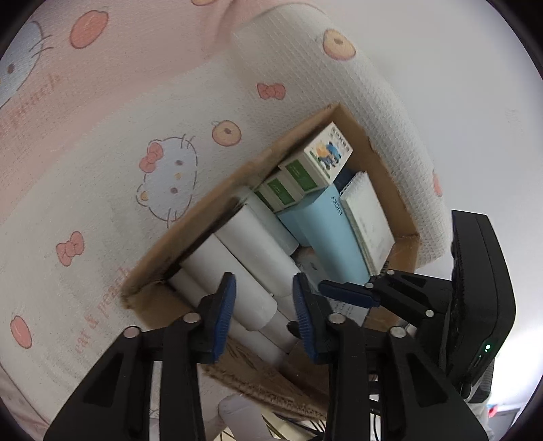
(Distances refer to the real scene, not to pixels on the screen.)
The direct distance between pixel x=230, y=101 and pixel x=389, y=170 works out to 314 millimeters.
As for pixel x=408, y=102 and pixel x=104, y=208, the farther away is pixel x=408, y=102.
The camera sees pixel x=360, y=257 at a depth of 263 millimeters.
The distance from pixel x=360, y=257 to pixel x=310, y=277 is 82 millimeters.
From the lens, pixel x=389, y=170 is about 259 millimeters away.
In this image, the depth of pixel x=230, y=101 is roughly 352 millimeters.
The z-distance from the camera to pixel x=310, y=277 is 301 millimeters.
